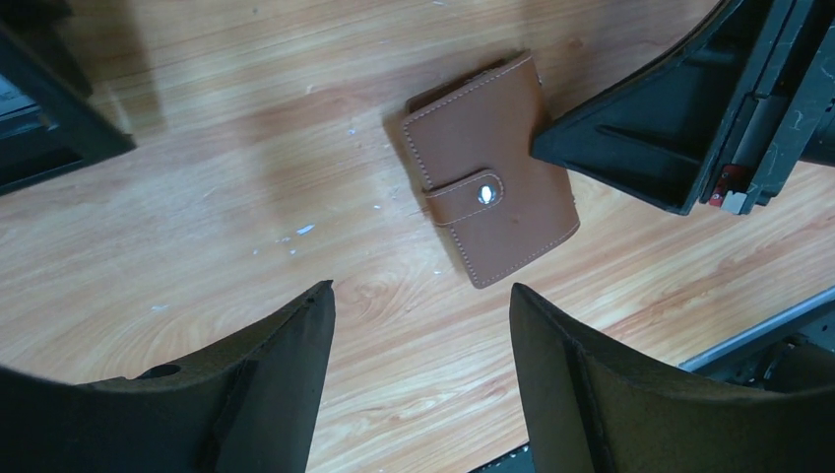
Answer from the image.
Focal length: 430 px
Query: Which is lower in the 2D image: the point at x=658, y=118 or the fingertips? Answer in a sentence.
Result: In the 2D image, the fingertips appear lower than the point at x=658, y=118.
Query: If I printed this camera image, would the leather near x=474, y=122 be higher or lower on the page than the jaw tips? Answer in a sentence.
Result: In the camera image, the leather near x=474, y=122 appears higher than the jaw tips.
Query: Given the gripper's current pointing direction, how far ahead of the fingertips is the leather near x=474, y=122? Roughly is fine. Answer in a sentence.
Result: The remaining forward travel before the fingers are even with the leather near x=474, y=122 is 10 centimeters.
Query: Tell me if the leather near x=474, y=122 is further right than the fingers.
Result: yes
